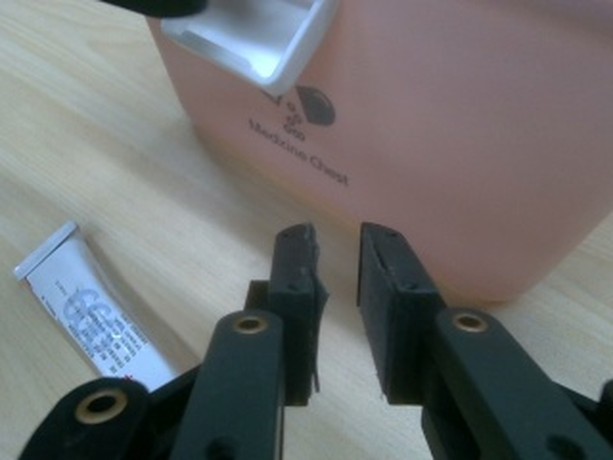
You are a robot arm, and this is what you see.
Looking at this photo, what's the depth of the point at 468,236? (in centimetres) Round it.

roughly 15 centimetres

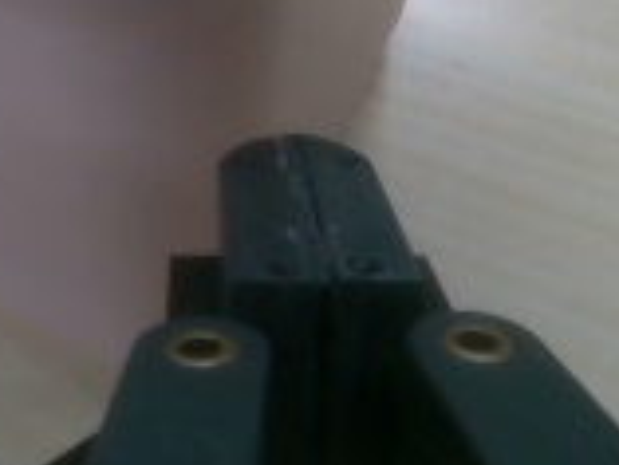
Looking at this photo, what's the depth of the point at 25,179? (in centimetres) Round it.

roughly 14 centimetres

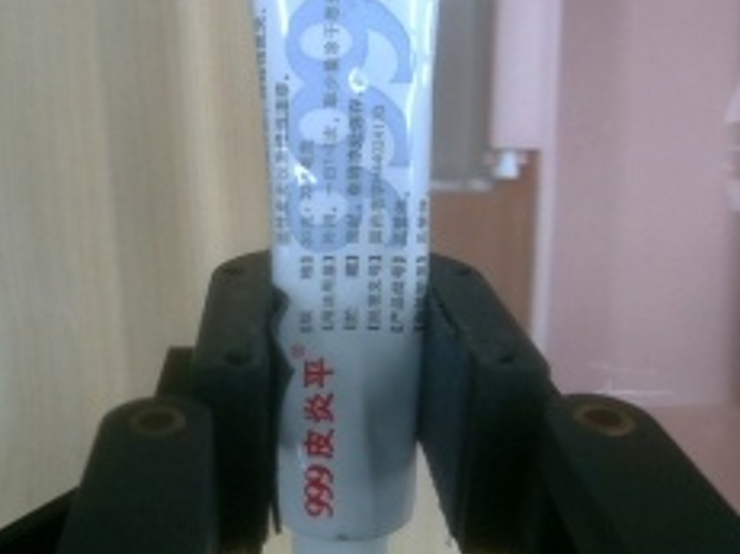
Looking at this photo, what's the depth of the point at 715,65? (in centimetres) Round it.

roughly 26 centimetres

